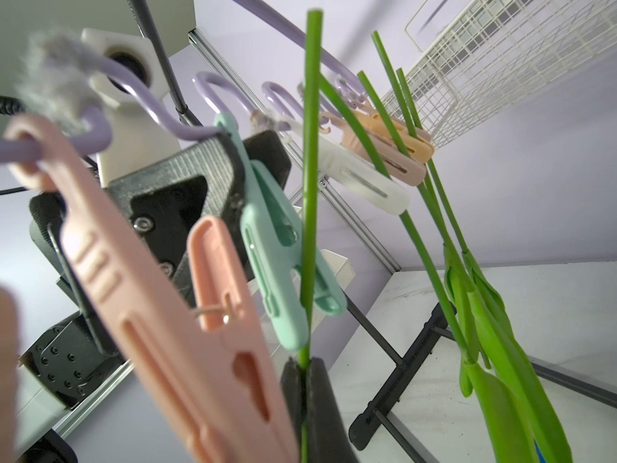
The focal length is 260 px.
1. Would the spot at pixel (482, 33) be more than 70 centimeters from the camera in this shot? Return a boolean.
false
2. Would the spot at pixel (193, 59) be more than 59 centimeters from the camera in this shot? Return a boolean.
true
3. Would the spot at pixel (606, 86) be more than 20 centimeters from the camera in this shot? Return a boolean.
true
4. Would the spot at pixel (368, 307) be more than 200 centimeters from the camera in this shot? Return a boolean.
false
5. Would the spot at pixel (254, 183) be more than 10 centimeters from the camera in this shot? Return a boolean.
false
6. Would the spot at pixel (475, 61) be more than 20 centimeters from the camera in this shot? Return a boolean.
true
